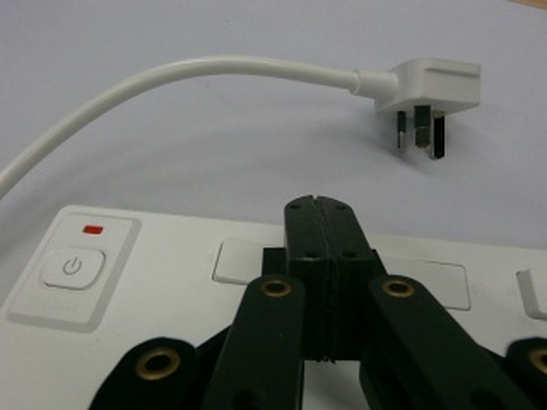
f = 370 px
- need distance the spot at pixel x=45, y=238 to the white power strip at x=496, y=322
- 5.5 inches
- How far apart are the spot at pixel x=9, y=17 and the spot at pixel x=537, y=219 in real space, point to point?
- 13.9 inches
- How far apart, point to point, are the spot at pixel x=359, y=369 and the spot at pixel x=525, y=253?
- 2.7 inches
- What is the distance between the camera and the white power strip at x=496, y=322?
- 3.8 inches
